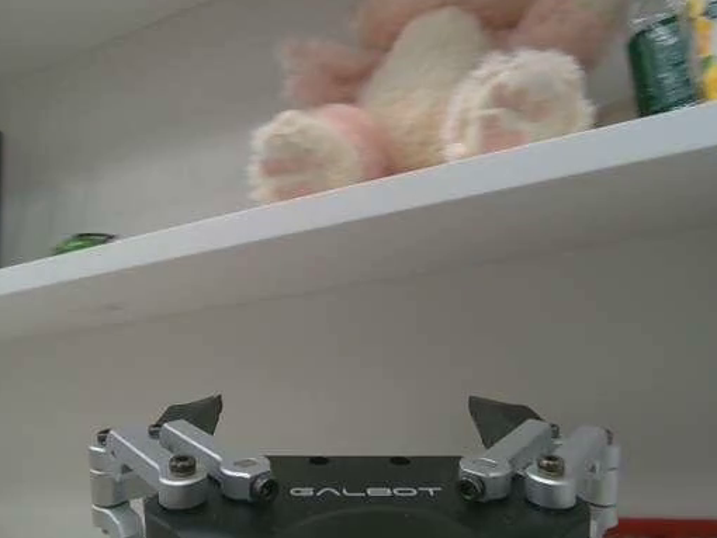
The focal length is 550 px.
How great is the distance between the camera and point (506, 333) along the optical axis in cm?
47.3

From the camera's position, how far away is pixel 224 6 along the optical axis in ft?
1.967

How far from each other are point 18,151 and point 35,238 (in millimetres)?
123

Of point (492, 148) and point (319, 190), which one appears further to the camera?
point (319, 190)

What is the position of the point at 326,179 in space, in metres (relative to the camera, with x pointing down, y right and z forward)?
(-0.050, -0.018, 0.306)

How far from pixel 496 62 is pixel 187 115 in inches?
16.53

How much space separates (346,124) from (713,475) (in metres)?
0.369

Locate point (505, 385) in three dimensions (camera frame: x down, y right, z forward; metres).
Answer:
(0.099, 0.123, 0.468)

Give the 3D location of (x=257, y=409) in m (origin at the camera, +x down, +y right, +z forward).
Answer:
(0.141, -0.100, 0.539)

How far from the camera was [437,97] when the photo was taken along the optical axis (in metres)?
0.358

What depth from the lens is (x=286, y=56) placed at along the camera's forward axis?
1.430ft

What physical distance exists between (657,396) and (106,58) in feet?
2.218

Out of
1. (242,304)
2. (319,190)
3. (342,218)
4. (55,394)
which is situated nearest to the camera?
(342,218)

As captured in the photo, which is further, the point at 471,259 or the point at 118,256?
the point at 471,259

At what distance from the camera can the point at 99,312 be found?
1.622 ft

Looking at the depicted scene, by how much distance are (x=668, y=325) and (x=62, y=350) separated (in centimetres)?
62.4

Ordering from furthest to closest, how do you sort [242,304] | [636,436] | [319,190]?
[242,304] > [636,436] > [319,190]

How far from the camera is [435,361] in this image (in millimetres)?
489

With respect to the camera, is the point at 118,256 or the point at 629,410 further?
the point at 629,410

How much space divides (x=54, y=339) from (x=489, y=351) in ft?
1.658

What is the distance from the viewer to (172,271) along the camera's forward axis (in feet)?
1.117

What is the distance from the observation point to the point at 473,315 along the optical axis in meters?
0.483

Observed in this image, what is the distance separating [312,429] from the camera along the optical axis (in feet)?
1.702
